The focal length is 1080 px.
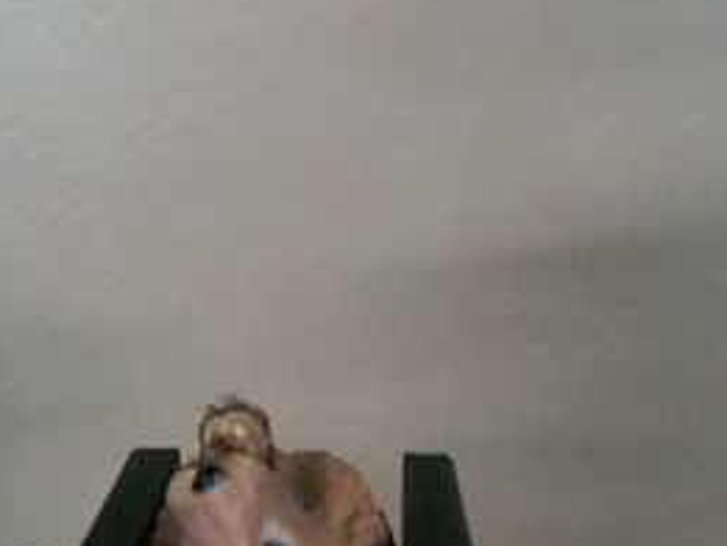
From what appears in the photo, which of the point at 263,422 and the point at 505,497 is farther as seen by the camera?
the point at 505,497

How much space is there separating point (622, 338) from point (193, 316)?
0.399 ft

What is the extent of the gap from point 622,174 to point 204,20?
0.404 ft

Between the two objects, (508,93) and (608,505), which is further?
(608,505)

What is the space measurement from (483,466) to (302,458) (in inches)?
7.52

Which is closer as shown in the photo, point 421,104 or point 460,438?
point 421,104

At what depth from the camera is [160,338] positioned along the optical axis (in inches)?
12.16

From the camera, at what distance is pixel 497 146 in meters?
0.30

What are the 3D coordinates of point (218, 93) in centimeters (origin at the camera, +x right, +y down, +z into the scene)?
(-4.0, -5.0, 29.3)

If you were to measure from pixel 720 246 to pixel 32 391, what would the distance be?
7.84 inches

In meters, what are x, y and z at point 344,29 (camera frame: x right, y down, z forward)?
(-0.005, -0.067, 0.290)

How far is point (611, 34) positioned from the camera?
0.29 m

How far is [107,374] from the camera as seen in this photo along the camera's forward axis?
12.24 inches

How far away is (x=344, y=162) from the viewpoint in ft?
0.98

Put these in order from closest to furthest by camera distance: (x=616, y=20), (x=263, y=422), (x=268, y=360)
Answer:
(x=263, y=422) → (x=616, y=20) → (x=268, y=360)

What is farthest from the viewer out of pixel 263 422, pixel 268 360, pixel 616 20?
pixel 268 360

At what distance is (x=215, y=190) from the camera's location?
0.30 m

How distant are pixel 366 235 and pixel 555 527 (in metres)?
0.10

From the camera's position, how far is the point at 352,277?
30.6 cm

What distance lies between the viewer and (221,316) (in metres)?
0.31

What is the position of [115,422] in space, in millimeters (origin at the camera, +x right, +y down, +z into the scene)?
(-71, 42, 314)

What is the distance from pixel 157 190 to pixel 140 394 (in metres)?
0.06

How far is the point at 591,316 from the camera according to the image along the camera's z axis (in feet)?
1.01
